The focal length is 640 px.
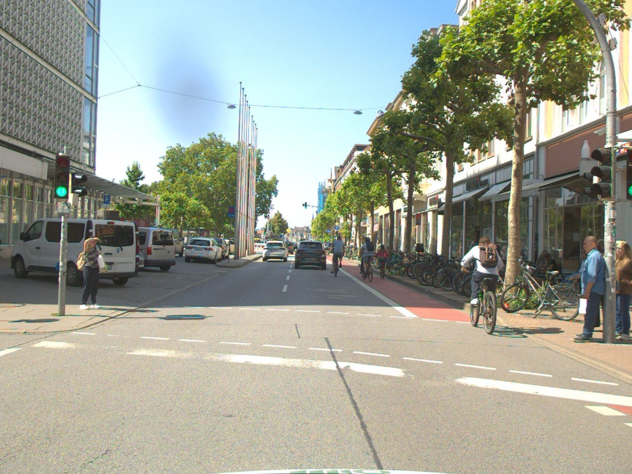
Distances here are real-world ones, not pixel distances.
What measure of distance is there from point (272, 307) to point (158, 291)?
218 inches

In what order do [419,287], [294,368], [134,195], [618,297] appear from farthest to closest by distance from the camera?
[134,195]
[419,287]
[618,297]
[294,368]

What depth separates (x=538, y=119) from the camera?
27552 mm

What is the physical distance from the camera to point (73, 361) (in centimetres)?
808

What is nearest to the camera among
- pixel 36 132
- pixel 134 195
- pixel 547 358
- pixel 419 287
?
pixel 547 358

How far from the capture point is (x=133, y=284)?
20.8m

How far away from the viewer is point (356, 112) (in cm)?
3878

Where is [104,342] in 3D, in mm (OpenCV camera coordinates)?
(-3125, 1493, 9399)

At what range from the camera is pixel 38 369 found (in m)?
7.49

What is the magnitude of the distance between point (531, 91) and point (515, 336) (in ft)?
29.2

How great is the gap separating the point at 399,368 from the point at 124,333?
199 inches

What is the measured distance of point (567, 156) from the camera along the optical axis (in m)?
24.8

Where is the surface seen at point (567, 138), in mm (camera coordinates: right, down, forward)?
(9680, -3638, 24747)

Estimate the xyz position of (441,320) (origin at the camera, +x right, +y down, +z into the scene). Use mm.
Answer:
(2623, 1647, 13338)

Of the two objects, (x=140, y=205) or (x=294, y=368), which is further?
(x=140, y=205)

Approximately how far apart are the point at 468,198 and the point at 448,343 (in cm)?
2453

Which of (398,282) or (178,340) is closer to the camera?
(178,340)

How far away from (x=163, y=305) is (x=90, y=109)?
27.0 m

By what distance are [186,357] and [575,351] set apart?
590cm

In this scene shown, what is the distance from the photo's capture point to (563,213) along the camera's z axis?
2693 cm

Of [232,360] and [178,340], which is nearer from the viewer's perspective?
[232,360]

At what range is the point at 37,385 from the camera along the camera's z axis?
6.61m

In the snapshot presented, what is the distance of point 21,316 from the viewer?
12377mm
